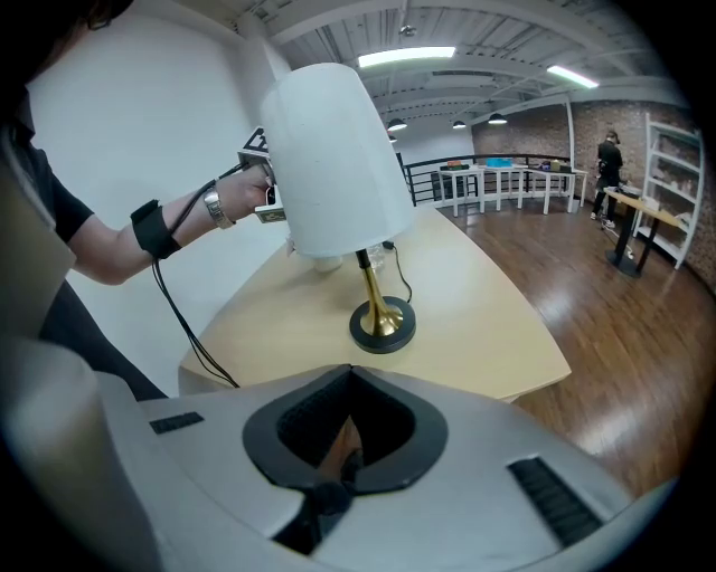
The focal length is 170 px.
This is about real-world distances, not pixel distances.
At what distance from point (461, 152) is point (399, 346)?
20.451ft

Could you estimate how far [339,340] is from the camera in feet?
1.13

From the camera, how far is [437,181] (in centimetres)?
305.8

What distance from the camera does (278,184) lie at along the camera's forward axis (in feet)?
0.51

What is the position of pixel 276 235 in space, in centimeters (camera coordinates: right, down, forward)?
(-53.4, -34.6, 109.2)

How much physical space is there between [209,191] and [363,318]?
1.176 feet

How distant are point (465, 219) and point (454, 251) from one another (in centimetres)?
257.7

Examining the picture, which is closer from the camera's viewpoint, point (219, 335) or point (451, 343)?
point (451, 343)

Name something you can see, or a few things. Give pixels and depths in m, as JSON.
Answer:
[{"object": "lamp", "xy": [336, 158], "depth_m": 0.123}]

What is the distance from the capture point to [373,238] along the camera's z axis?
0.15m

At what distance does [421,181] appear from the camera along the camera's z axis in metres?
3.23

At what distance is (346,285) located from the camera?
1.651 ft

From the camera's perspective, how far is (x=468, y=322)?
0.918 ft

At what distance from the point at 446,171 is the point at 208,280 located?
130.52 inches

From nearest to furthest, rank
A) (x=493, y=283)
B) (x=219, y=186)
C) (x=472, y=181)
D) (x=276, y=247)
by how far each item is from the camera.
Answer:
(x=219, y=186)
(x=493, y=283)
(x=276, y=247)
(x=472, y=181)

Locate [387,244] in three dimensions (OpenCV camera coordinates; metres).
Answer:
(0.122, -0.147, 0.593)

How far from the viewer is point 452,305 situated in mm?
323

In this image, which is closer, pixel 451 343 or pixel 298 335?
pixel 451 343
